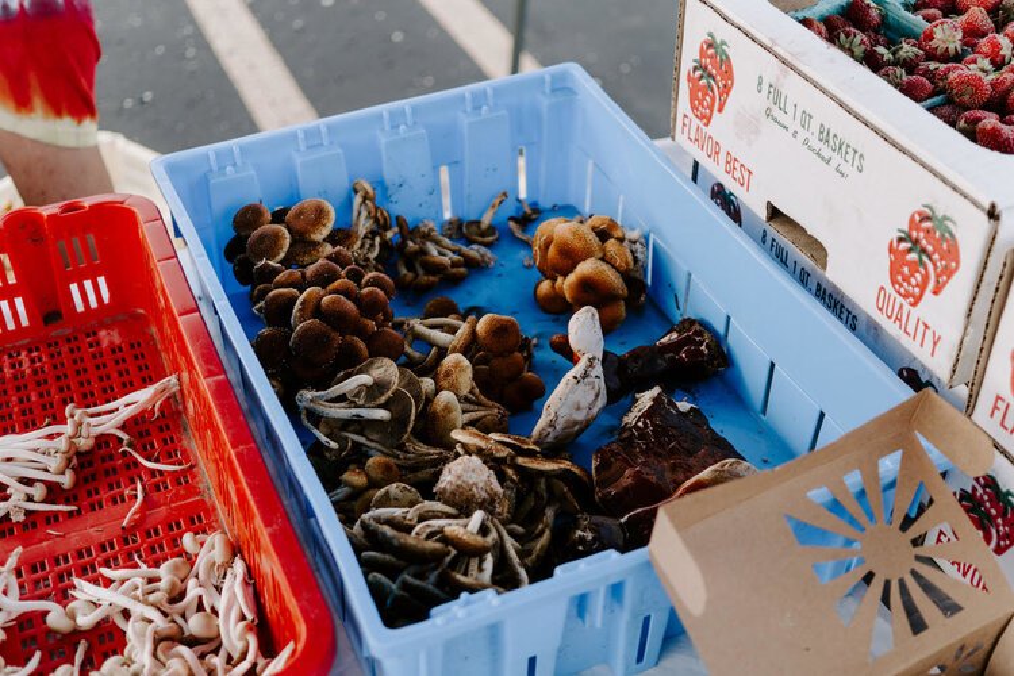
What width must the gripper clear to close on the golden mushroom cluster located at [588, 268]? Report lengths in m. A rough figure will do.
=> roughly 0.1m
